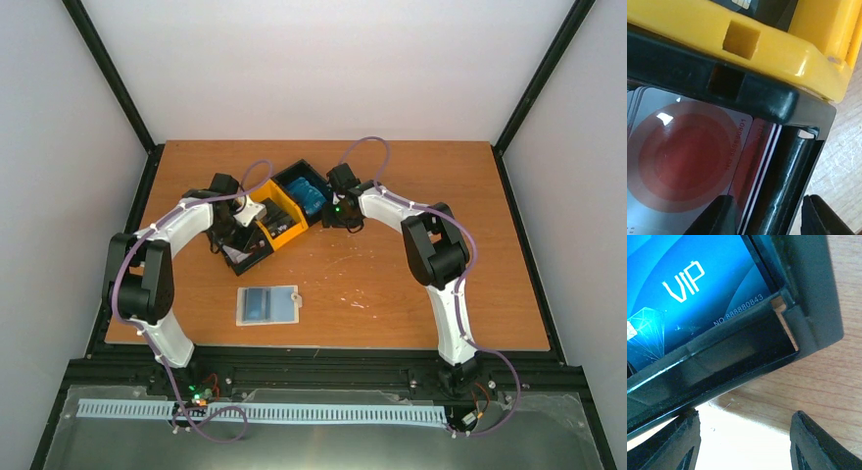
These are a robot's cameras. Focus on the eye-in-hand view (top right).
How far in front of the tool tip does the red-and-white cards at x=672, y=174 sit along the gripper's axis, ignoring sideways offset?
Approx. 2 centimeters
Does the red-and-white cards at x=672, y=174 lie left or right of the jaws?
Left
